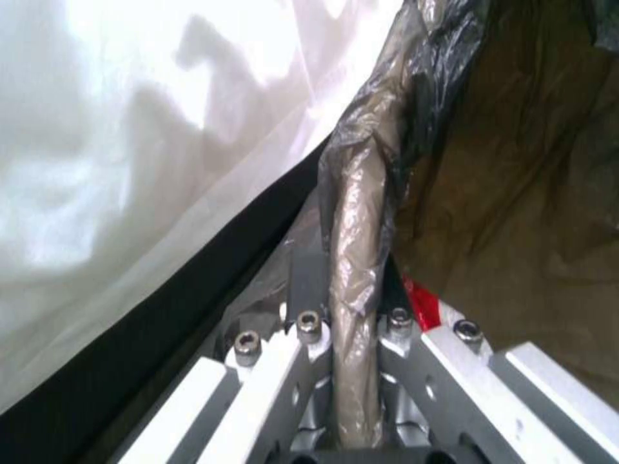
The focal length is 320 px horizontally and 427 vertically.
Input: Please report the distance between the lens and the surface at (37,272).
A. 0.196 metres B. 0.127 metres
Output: A. 0.196 metres
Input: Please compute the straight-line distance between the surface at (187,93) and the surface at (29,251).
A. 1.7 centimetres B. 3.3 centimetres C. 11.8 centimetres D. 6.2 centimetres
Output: C. 11.8 centimetres
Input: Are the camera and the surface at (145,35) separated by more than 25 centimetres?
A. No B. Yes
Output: A. No
